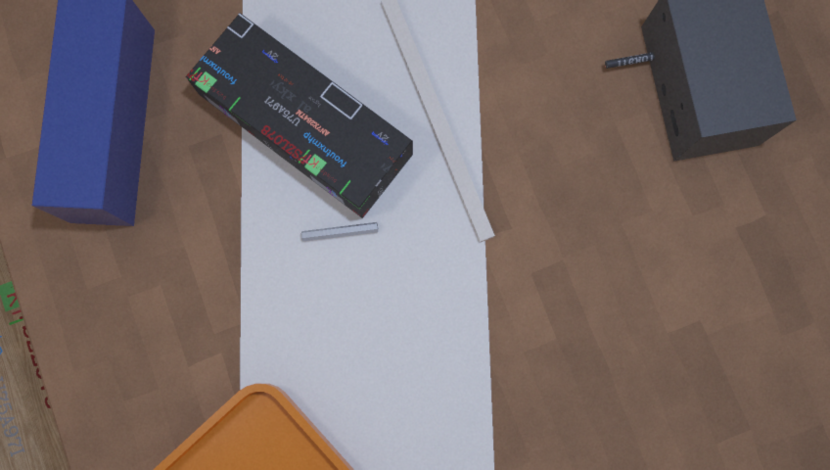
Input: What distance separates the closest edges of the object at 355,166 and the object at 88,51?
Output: about 0.043m
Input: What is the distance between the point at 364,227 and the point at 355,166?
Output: about 0.056m
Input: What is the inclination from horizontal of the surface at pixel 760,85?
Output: about 0 deg
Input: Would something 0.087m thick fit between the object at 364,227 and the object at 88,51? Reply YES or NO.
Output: YES
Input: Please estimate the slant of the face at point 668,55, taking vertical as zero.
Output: about 0 deg
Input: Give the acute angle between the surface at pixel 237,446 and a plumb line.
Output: about 90 deg
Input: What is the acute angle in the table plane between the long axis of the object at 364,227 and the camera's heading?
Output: about 83 deg
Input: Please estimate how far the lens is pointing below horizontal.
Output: about 80 deg
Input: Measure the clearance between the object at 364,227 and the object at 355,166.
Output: about 0.005m
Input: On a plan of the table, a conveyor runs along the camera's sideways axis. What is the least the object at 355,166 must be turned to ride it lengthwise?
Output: about 37 deg
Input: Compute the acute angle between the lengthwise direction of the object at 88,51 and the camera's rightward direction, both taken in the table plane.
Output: about 87 deg
